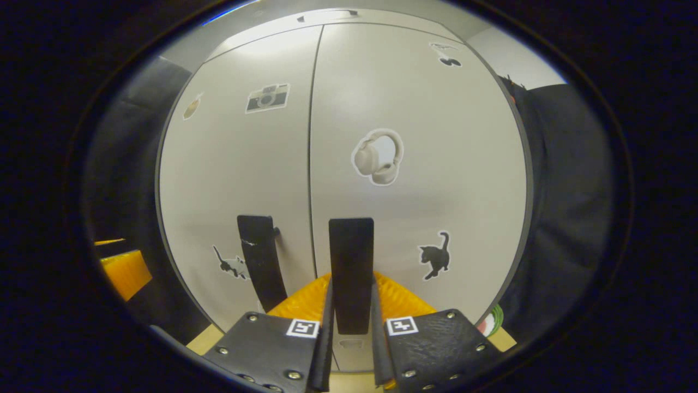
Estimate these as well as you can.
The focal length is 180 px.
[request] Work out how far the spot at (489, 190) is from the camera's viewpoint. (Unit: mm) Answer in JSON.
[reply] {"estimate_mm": 140}
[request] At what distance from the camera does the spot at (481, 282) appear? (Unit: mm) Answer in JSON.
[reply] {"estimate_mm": 148}
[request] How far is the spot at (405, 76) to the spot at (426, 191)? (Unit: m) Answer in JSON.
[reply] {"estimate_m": 0.14}
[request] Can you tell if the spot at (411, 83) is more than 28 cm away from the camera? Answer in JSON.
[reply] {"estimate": false}
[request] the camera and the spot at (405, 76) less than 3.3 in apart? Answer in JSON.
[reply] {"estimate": false}
